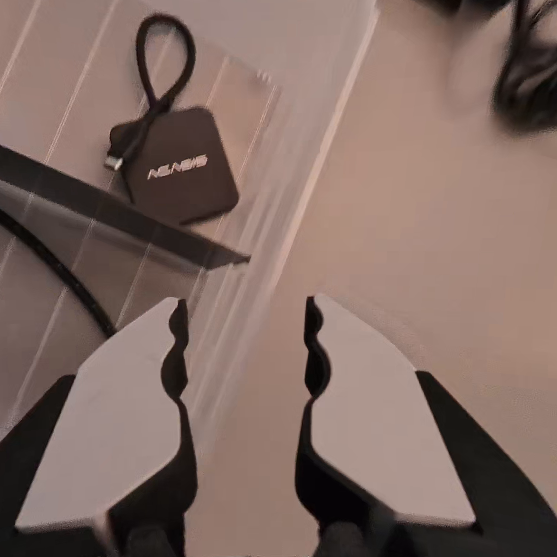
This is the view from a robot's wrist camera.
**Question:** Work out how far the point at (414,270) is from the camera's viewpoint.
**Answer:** 29.0 cm

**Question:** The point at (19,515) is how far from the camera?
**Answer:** 5.5 cm

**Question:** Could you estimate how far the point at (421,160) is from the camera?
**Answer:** 30.0 cm

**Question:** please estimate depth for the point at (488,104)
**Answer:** 32.3 cm

